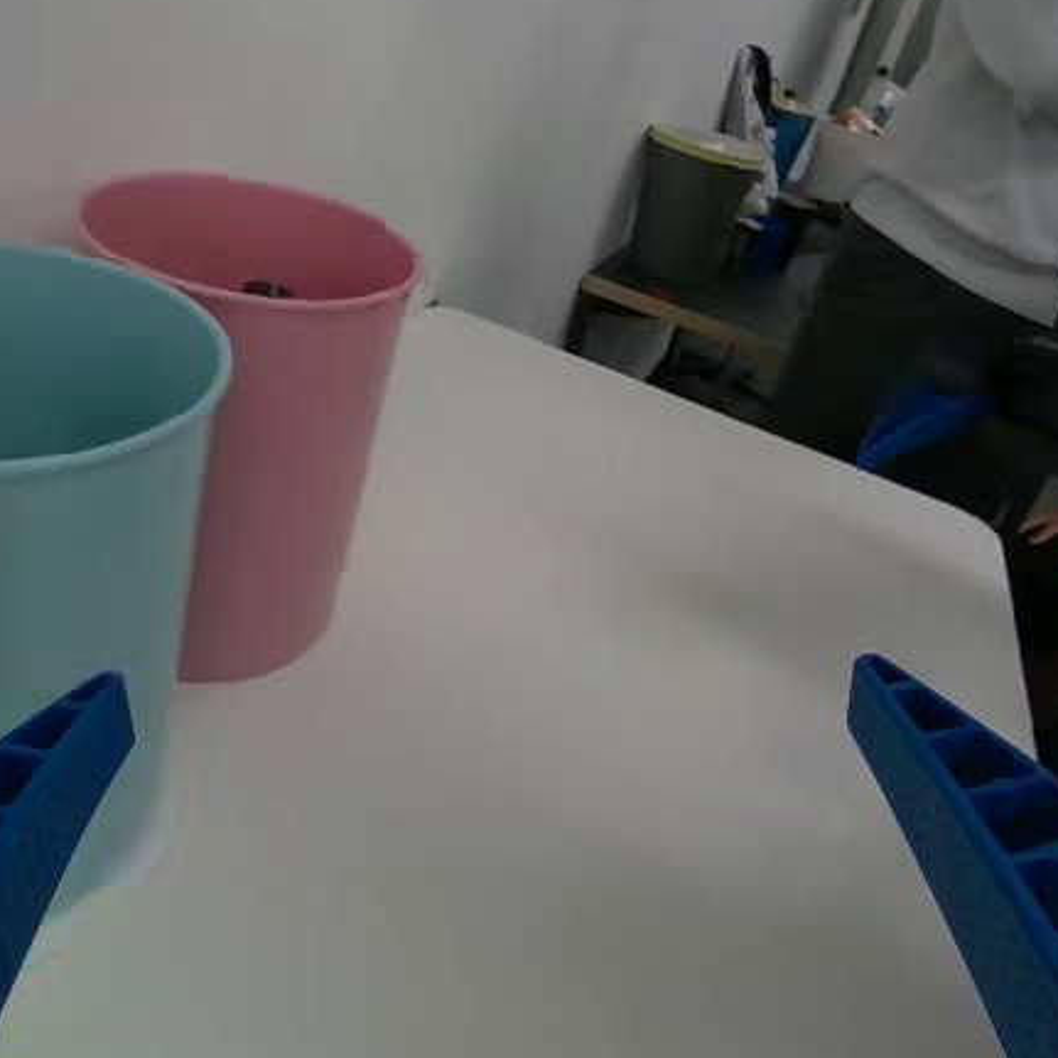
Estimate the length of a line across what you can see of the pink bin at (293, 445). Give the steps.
Real size: about 24.3 cm
Edges: (233, 181), (333, 609)
Size in pixels = sqrt((333 - 233)^2 + (609 - 181)^2) = 440 px
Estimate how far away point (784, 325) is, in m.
1.634
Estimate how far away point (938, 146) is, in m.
1.125
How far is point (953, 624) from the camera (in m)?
0.720
